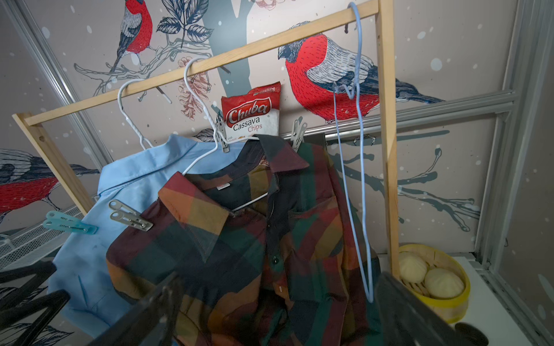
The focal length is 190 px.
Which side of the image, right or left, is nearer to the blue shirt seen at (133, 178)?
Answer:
left
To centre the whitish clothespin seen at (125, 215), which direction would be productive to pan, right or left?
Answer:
left
